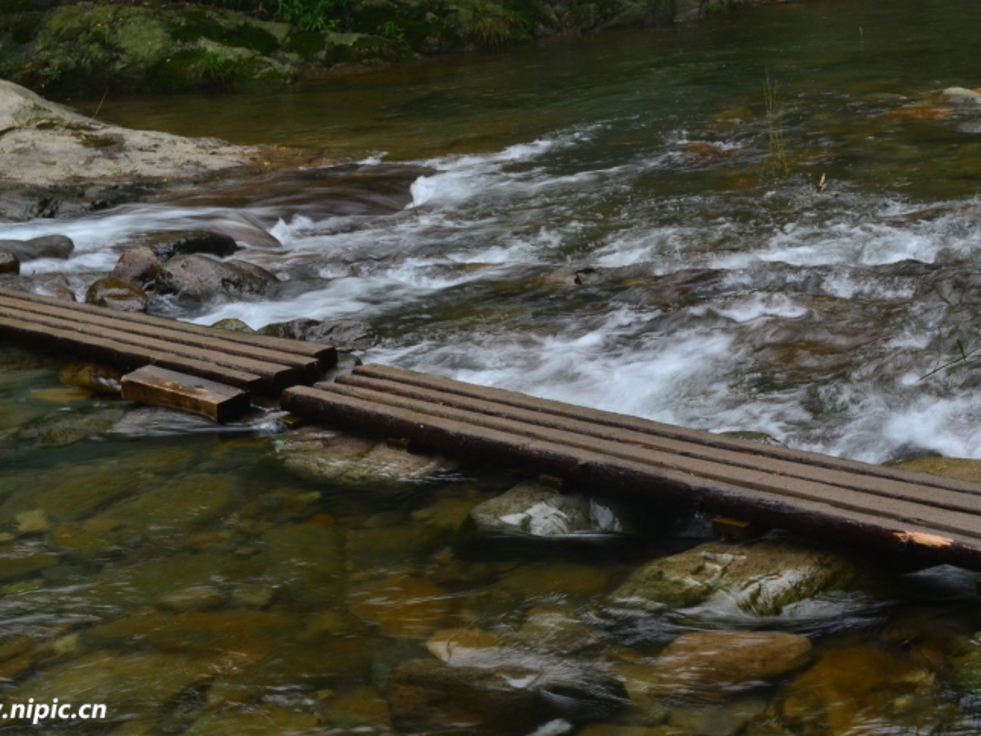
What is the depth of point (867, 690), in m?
2.547
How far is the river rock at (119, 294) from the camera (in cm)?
577.0
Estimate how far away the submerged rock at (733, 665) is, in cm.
268.4
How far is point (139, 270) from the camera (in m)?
6.105
